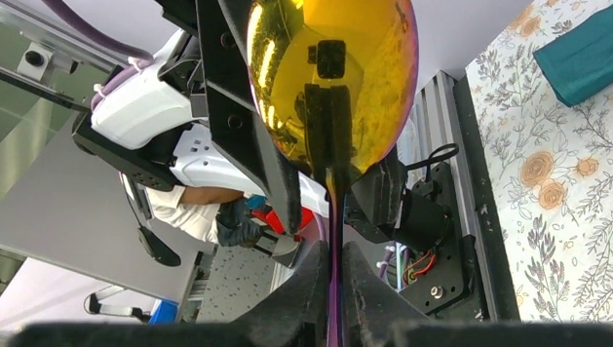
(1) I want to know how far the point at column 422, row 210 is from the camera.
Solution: 0.469 m
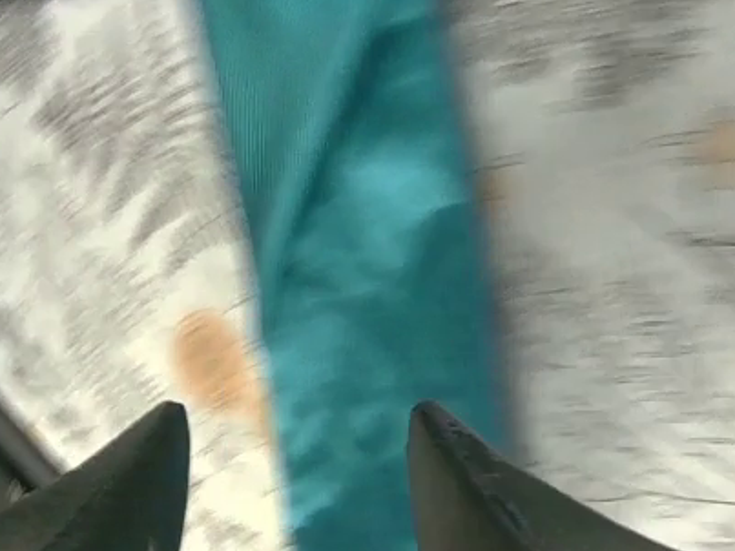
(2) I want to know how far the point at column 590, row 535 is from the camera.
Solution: 0.083 m
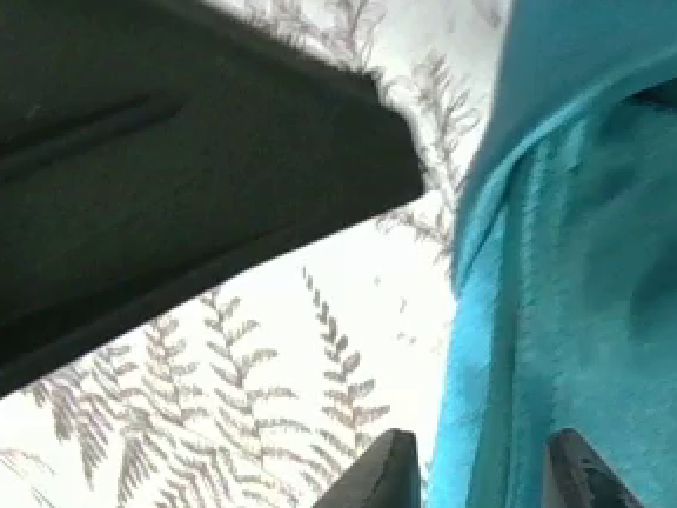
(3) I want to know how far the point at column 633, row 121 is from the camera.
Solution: 0.153 m
